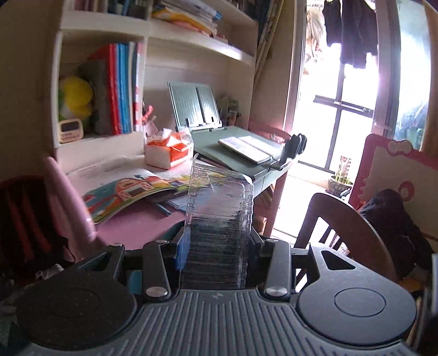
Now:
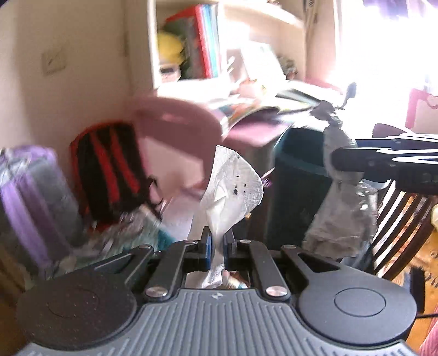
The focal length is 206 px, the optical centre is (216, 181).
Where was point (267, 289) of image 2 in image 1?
on the gripper
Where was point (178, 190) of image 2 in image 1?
hidden
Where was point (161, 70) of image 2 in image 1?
[62, 128]
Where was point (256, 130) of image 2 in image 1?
[132, 229]
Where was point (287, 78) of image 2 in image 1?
[225, 124]
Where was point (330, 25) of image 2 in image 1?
[284, 63]
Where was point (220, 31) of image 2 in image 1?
[137, 76]
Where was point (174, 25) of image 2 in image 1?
[87, 68]
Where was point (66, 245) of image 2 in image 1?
out of view
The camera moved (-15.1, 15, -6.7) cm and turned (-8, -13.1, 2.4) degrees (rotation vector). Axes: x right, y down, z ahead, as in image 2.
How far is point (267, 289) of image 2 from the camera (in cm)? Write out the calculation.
In image 1: it moves with the camera, so can't triangulate
Depth by eye: about 5.8 cm
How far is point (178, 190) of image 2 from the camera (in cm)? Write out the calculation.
In image 1: hidden, so can't triangulate
Depth by eye: about 103.1 cm
